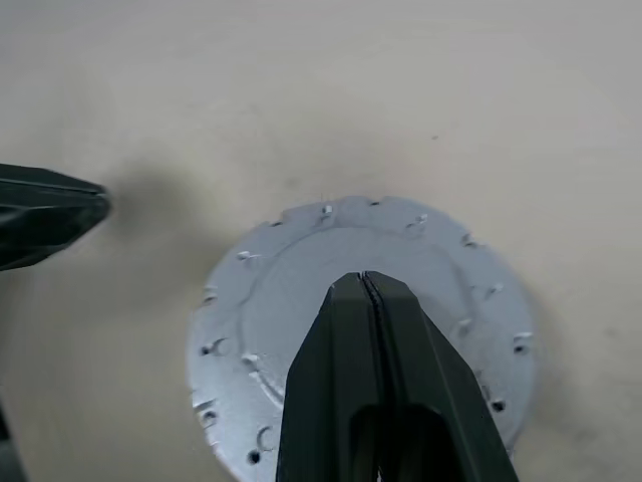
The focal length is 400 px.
| point x=403, y=233 depth estimate | 0.118 metres |
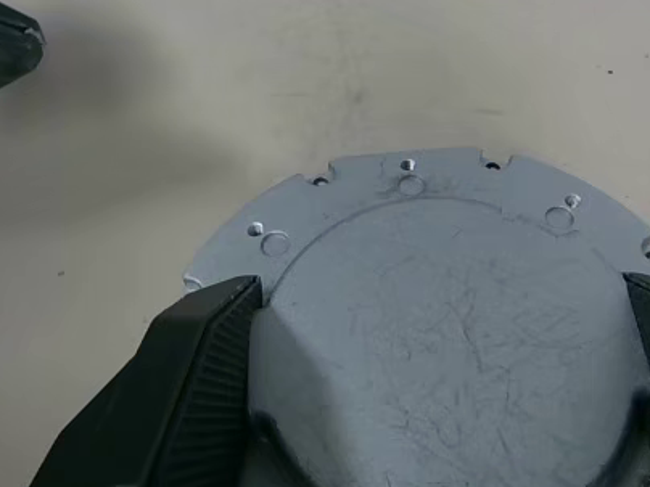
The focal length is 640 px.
| point x=433, y=90 depth estimate | 0.175 metres |
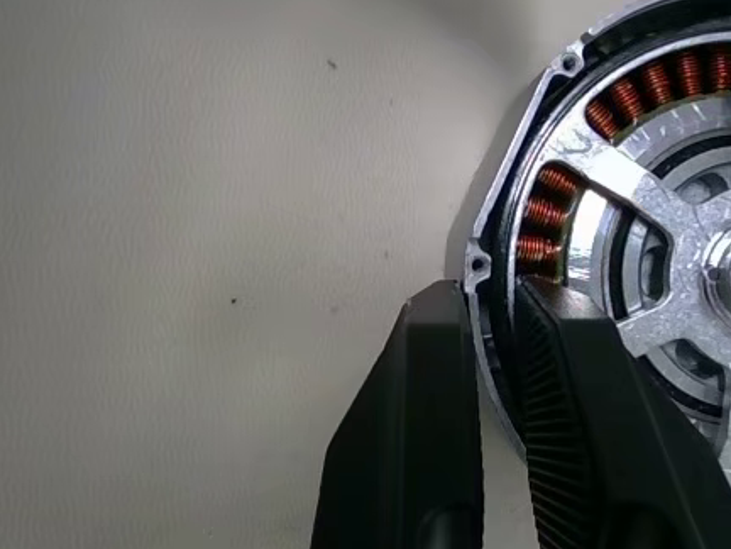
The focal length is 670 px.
| point x=689, y=353 depth estimate | 0.111 metres |
